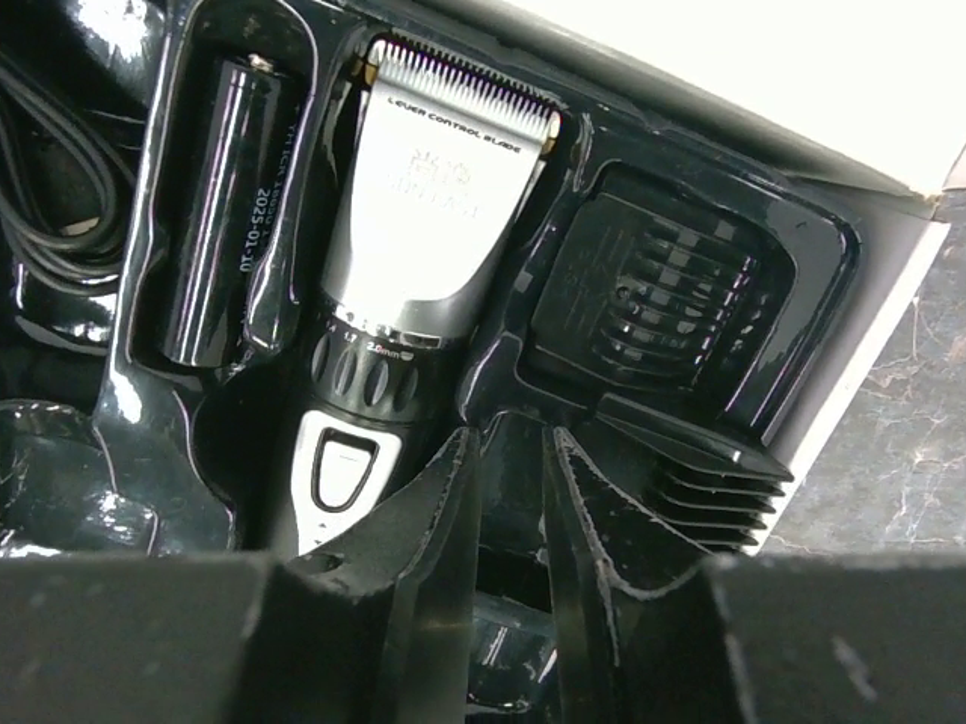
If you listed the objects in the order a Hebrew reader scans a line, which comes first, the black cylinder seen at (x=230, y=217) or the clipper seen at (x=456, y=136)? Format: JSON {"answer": "the clipper"}
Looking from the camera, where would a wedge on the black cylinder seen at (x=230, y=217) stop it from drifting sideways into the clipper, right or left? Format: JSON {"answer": "right"}
